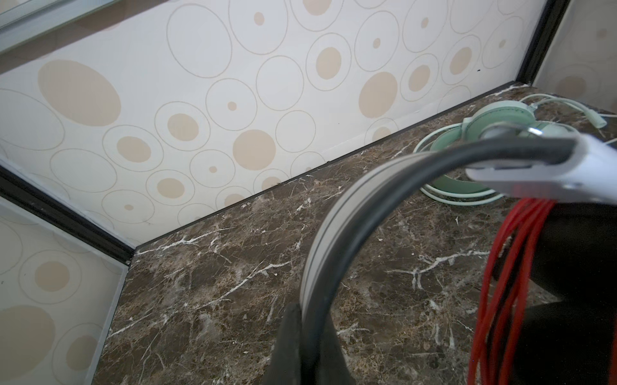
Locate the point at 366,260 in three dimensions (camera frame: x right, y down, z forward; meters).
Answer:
(0.107, 0.112, 0.384)

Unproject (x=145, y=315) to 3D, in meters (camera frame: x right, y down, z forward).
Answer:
(-0.323, 0.232, 0.434)

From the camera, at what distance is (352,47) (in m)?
0.454

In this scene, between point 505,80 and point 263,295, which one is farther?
point 505,80

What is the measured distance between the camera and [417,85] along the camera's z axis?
0.549 metres

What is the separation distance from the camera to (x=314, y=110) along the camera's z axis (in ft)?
1.694

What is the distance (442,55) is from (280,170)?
478mm

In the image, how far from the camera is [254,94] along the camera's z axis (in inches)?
17.96

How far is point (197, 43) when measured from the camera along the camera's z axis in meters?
0.378

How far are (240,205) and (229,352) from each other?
30.3 centimetres

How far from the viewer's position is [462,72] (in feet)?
1.837

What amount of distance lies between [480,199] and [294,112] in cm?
40.9

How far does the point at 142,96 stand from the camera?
40.3 cm

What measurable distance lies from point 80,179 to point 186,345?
1.296 feet

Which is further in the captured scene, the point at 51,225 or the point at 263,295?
the point at 51,225

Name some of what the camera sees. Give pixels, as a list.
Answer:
- white headset [333, 240]

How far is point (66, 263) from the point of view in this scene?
469mm
